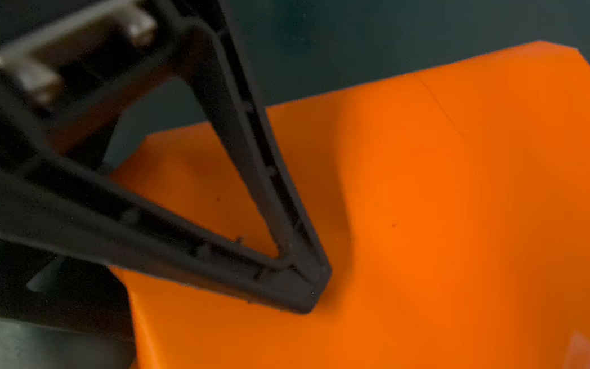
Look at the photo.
Which is the more faraway one, the spot at pixel (369, 37) or the spot at pixel (142, 87)?
[A] the spot at pixel (142, 87)
[B] the spot at pixel (369, 37)
[B] the spot at pixel (369, 37)
Is the spot at pixel (387, 55) or the spot at pixel (95, 250) the nearer one?
[A] the spot at pixel (387, 55)
[B] the spot at pixel (95, 250)
[B] the spot at pixel (95, 250)
How far does the spot at pixel (142, 87) sit from the spot at pixel (289, 291)?
[A] 0.057 metres
[B] 0.110 metres
[A] 0.057 metres
Give an estimate of the distance between the spot at pixel (369, 37) and the spot at pixel (240, 116).
[A] 0.135 metres
[B] 0.332 metres
[C] 0.211 metres
[C] 0.211 metres
From this vantage point, how far off is the spot at pixel (240, 116)?
[A] 0.292 metres
[B] 0.495 metres
[C] 0.102 metres
[D] 0.173 metres
[C] 0.102 metres
